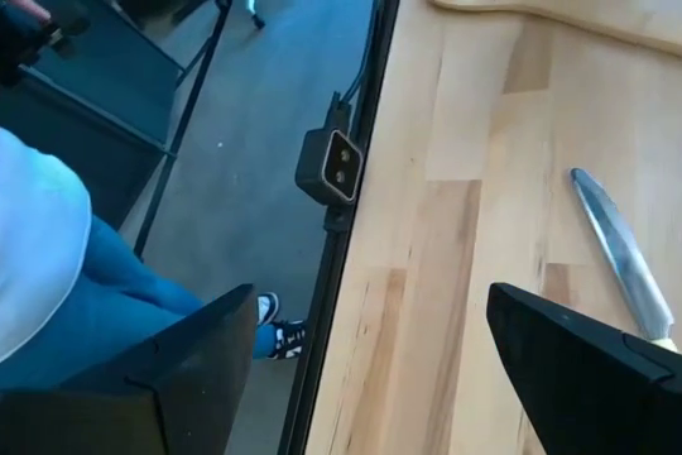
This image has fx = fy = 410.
The blade seen at (618, 264), left or right of the fingertips, and how much? Round it. right by 0.15 meters
Along the tool's pointing axis, how far past the tip is the blade seen at (618, 264)? Round it. around 0.11 meters
